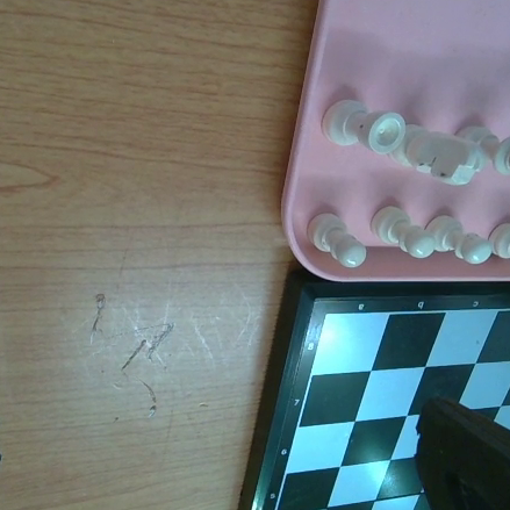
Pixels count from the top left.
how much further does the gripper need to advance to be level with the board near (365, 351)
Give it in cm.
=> 10.3 centimetres forward.
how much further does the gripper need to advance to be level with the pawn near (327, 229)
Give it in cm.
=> 10.1 centimetres forward.
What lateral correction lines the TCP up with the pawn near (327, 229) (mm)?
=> Something like 48 millimetres right.
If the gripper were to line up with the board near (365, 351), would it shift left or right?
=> right
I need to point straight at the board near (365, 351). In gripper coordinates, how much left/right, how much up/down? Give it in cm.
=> Shift 7.3 centimetres right and 5.4 centimetres down.
